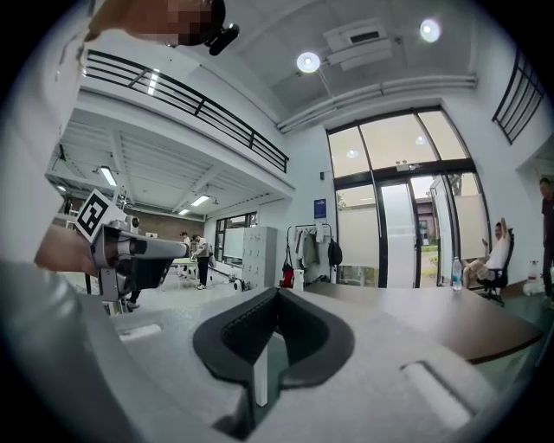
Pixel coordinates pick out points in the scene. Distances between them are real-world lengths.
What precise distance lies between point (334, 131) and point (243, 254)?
4342 mm

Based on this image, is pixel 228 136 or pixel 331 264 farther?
pixel 331 264

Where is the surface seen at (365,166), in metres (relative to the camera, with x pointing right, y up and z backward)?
(2.003, 1.291, -2.552)

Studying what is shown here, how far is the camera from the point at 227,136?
1.800 metres

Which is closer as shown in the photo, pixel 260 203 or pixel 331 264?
pixel 331 264

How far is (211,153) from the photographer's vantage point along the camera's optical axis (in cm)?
167.2

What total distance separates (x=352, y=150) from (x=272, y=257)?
11.095 ft

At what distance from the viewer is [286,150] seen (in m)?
3.725

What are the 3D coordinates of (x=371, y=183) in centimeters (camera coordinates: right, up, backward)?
(203.0, 84.7, -244.2)

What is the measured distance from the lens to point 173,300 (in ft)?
6.763

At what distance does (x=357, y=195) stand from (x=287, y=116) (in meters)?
3.419

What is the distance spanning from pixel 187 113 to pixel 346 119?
3704 mm

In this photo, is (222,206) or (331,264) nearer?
(331,264)

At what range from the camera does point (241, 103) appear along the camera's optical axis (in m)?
2.475

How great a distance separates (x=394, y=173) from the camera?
6.885 ft

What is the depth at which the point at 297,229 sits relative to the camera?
2860mm

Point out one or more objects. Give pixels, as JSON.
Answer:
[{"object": "water bottle", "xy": [456, 273]}]

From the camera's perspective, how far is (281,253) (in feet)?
10.855
